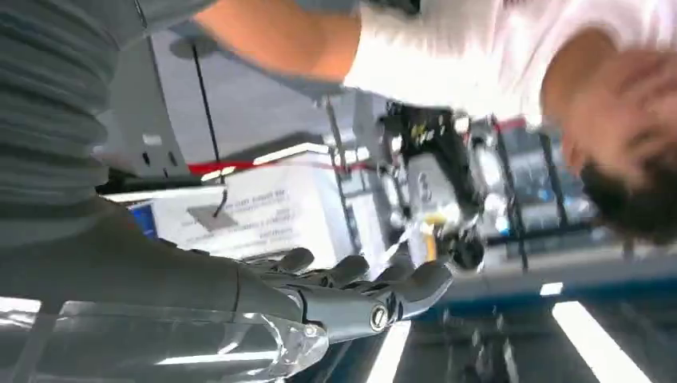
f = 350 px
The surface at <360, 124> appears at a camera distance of 349.7 centimeters.
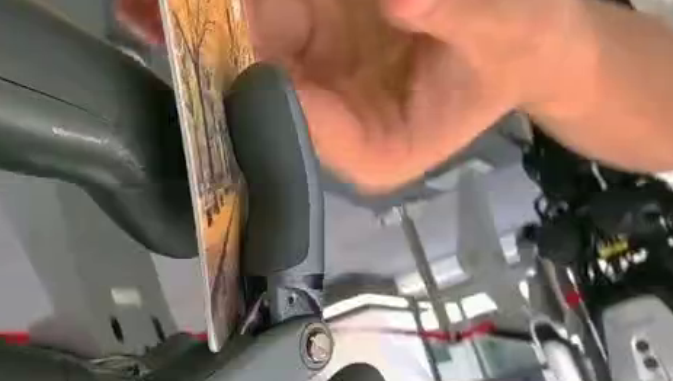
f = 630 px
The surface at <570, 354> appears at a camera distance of 177.2 centimeters.
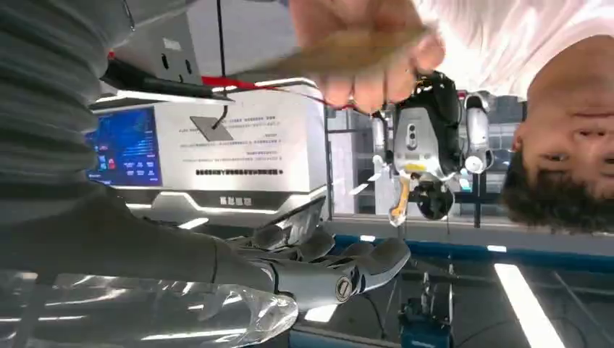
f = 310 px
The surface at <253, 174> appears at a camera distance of 540.9 centimeters.
